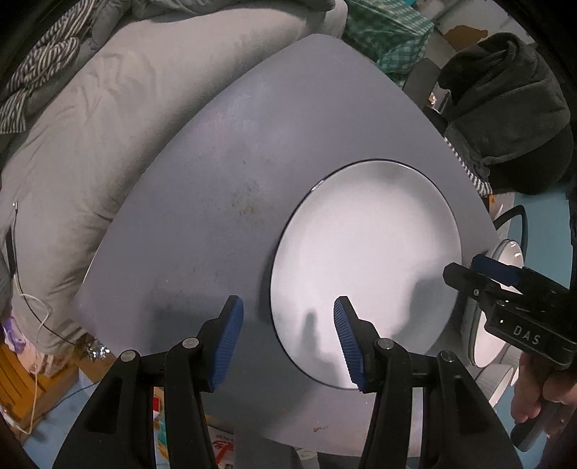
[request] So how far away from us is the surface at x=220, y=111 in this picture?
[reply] 5.5 in.
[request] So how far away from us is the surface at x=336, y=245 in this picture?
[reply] 6.2 in.
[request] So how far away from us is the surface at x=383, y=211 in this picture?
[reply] 6.3 in.
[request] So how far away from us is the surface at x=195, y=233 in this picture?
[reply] 5.7 in.
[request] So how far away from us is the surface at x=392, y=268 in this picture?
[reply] 6.7 in.
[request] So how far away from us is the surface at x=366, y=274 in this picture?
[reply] 6.5 in.
